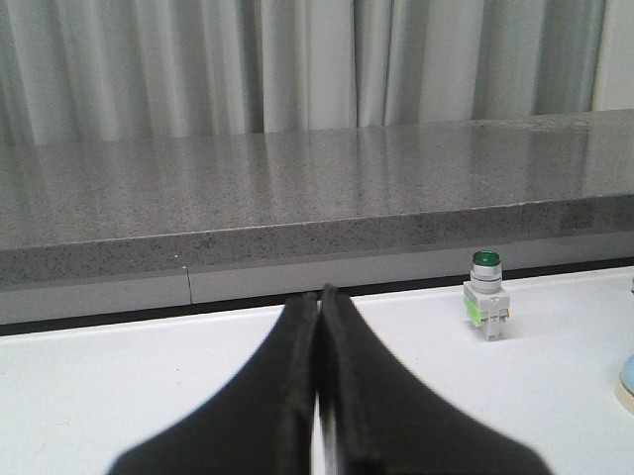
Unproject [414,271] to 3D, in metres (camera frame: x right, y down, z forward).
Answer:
(0.113, 0.065, 0.566)

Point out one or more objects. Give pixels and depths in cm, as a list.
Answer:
- green-capped switch (484,308): 44.9 cm

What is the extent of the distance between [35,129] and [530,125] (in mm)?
1055

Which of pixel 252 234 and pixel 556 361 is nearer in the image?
pixel 556 361

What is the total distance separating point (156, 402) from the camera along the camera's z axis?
402mm

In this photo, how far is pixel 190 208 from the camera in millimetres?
582

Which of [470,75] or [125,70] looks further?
[470,75]

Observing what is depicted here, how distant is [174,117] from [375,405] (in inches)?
43.19

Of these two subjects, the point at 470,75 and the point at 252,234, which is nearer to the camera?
the point at 252,234

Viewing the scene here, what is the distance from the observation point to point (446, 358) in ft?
1.45

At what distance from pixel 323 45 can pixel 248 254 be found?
0.70 meters

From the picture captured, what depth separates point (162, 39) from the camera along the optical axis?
1.02 metres

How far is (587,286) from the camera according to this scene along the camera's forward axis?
21.93 inches

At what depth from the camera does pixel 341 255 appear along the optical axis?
21.26 inches

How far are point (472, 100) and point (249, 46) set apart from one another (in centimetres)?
54.8

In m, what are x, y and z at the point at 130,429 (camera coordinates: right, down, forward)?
(-0.143, 0.164, 0.374)

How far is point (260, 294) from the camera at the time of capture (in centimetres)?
54.9

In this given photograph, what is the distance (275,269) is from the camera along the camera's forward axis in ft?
1.76
